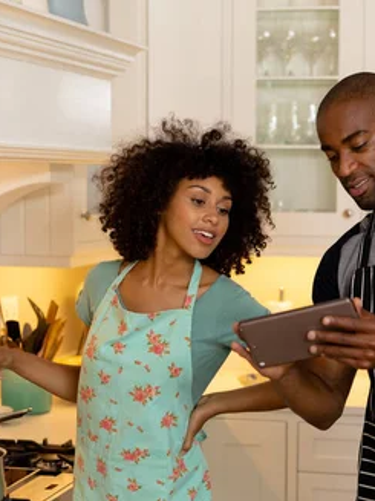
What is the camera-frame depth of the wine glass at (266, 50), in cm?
370.5
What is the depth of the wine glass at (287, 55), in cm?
369.5
